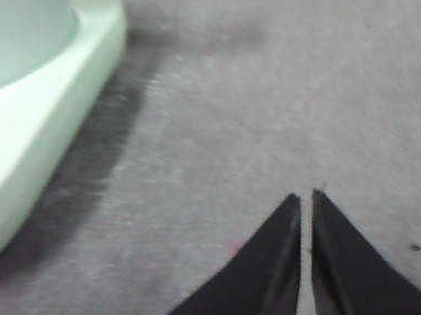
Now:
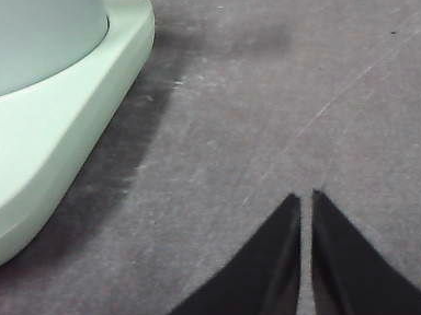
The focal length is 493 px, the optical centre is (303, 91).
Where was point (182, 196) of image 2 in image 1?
[159, 197]
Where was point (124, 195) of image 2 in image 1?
[100, 197]
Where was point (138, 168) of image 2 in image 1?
[113, 170]
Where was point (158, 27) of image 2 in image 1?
[131, 26]
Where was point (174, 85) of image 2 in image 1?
[148, 85]
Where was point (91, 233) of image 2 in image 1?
[66, 238]
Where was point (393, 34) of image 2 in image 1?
[368, 26]
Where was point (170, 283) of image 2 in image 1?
[149, 286]
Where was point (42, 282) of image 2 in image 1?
[17, 290]
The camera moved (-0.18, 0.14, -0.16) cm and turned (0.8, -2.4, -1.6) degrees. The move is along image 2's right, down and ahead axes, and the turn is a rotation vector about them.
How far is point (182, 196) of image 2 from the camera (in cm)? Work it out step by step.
In image 1: (159, 197)
Lens distortion: small
With the camera's turn undone = (159, 197) rotated by (-0.8, 2.4, 1.6) degrees = (178, 199)
Shift in x = 178 - 182 = -4 px, too small to triangulate
Depth by eye ≈ 28.4 cm
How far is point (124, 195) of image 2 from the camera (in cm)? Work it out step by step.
In image 1: (100, 197)
Lens distortion: small
With the camera's turn undone = (100, 197) rotated by (-0.8, 2.4, 1.6) degrees = (120, 197)
Shift in x = 120 - 124 = -4 px, too small to triangulate
Depth by eye ≈ 28.5 cm
